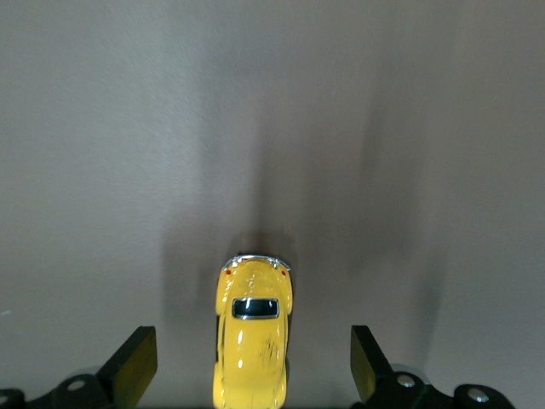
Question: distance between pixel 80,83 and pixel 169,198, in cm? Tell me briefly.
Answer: Best guess: 7.9 cm.

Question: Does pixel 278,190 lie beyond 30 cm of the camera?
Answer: no

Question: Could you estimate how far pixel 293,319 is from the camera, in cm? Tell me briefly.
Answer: 22.6 cm from the camera.

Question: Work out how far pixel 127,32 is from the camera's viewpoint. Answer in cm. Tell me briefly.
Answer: Approximately 17.8 cm.

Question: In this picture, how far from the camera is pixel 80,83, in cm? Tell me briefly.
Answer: About 18.1 cm.

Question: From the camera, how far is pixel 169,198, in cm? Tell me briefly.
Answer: Approximately 20.0 cm.

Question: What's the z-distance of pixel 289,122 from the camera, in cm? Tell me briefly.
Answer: About 19.7 cm from the camera.

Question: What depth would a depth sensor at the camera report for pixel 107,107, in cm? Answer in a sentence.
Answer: Pixel 107,107 sits about 18.5 cm away.

